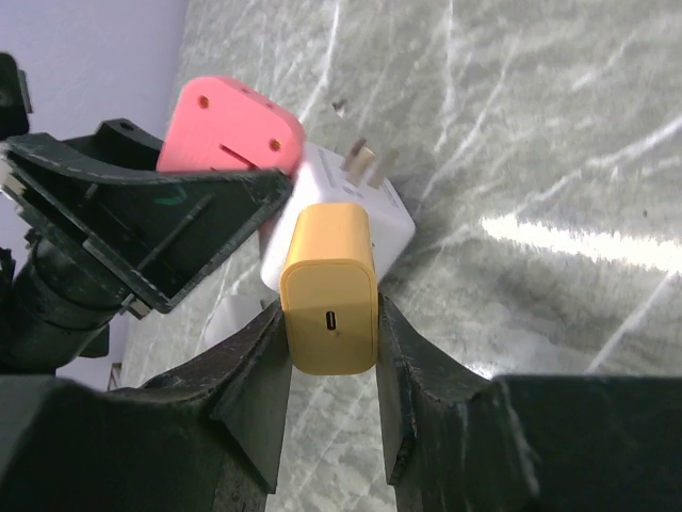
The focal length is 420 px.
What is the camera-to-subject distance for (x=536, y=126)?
169 mm

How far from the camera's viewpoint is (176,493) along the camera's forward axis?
6.1 centimetres

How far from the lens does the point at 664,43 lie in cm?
13.7

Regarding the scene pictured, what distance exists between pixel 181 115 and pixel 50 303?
129 millimetres

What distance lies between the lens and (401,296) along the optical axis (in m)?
0.215

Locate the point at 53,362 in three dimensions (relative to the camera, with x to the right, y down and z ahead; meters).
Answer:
(-0.180, 0.066, 0.253)

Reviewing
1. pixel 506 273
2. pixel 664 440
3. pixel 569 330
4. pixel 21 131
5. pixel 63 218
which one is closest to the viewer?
pixel 664 440

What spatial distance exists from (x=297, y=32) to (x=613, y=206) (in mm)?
295

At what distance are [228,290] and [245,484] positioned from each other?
315mm

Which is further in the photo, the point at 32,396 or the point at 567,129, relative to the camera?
the point at 567,129

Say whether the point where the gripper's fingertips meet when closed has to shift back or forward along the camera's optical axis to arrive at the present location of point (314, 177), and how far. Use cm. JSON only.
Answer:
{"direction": "forward", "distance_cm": 2.9}

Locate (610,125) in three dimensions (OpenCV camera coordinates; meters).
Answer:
(0.092, -0.045, 0.146)

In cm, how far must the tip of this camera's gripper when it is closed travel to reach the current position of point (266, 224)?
7.3

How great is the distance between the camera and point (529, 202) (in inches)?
6.57

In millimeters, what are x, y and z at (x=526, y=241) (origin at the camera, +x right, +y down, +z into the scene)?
(71, -5, 166)

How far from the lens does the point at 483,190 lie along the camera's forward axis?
0.185 metres

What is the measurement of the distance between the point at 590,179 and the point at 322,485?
0.215 m

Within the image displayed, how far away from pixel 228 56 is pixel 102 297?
35.0cm

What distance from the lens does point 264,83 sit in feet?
1.261

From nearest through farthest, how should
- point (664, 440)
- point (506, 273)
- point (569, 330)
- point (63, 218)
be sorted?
point (664, 440) < point (569, 330) < point (506, 273) < point (63, 218)

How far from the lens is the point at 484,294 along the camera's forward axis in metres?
0.177

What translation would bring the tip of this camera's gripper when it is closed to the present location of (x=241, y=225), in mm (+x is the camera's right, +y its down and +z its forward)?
(-45, -32, 45)

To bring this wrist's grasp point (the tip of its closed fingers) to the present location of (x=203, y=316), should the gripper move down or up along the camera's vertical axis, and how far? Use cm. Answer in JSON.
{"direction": "down", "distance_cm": 4.6}

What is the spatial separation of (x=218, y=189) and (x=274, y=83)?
0.217 metres

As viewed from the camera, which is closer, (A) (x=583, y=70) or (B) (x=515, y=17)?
(A) (x=583, y=70)

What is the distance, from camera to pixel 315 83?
312mm

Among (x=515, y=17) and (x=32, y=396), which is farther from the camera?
(x=515, y=17)
